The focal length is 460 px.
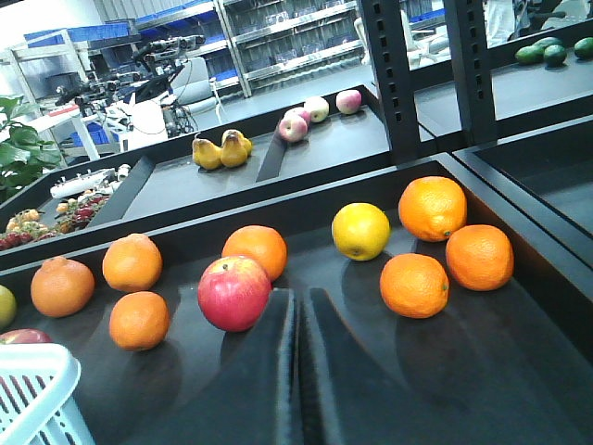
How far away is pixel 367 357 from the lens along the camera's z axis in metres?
0.083

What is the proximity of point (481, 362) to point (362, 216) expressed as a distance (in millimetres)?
256

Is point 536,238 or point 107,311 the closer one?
point 536,238

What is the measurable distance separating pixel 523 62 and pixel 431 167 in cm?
72.0

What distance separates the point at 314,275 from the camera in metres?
0.687

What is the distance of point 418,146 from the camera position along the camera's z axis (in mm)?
797

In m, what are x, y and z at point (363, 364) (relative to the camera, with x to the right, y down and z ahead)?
(0.012, 0.028, 0.082)

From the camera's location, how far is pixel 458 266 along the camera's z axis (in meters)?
0.529

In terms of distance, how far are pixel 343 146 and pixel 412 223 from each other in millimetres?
509

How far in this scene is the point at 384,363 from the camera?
0.437 metres

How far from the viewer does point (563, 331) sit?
45.0 centimetres

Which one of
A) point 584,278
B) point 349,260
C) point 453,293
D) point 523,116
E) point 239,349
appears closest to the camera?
point 239,349

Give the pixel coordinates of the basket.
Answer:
(37,394)

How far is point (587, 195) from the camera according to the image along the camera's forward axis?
654 millimetres

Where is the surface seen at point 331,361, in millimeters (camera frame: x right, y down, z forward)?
(6, 28, 82)

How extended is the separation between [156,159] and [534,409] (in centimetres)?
135.0

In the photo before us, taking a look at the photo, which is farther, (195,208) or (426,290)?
(195,208)

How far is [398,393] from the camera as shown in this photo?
0.238 feet
